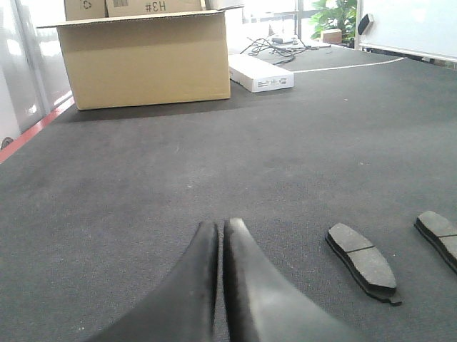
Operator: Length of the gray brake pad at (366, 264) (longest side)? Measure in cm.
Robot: 10.8
